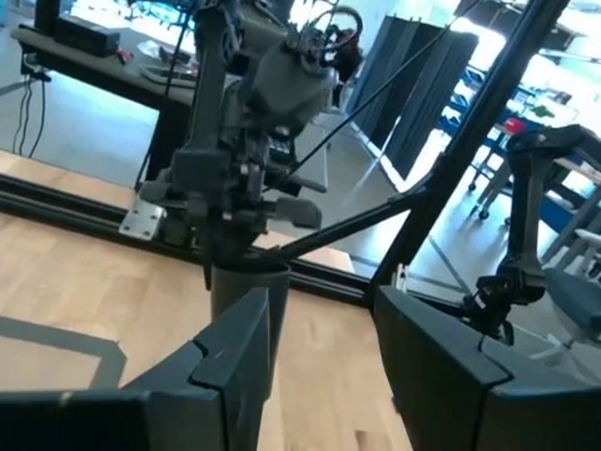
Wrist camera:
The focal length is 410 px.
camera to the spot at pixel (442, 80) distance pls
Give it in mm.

about 4534 mm

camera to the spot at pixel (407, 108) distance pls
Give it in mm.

about 4881 mm

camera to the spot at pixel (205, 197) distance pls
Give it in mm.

about 361 mm

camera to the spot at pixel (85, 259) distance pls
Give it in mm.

about 552 mm

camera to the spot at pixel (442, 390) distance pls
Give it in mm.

about 71 mm

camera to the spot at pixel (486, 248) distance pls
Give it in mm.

about 3943 mm

